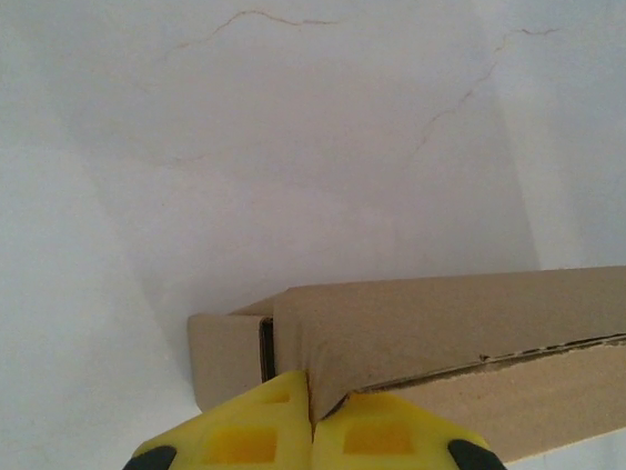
Query: Measure how far point x=302, y=456 and point x=61, y=48 are from each other.
[A] 73 mm
[B] 269 mm
[C] 113 mm
[D] 174 mm
Result: B
Query: Measure how far point x=101, y=405 and point x=344, y=185 are from each other.
[A] 115 mm
[B] 198 mm
Result: B
Query: Measure how far point x=353, y=147 and point x=584, y=142 are from each other.
[A] 676 mm
[B] 239 mm
[C] 402 mm
[D] 142 mm
Result: B
Query: i need the depth for point x=302, y=456
[A] 130 mm
[B] 60 mm
[C] 282 mm
Result: B
Query: Going by depth from the camera, is point x=344, y=185 the nearer one relative to point x=584, y=142?
[A] Yes
[B] No
Result: A
Query: Say the depth of point x=353, y=147.
[A] 149 mm
[B] 307 mm
[C] 633 mm
[D] 1301 mm
Result: B
